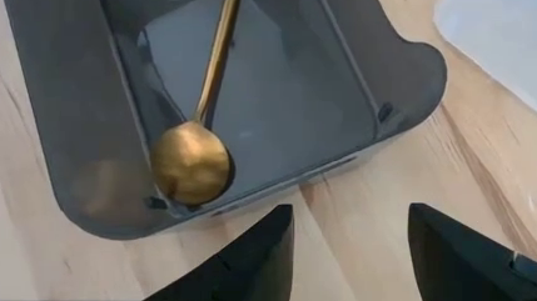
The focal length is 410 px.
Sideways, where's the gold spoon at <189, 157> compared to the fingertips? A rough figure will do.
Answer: 7 cm to the left, approximately.
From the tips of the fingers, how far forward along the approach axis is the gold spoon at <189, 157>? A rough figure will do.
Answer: 8 cm in the pointing direction.
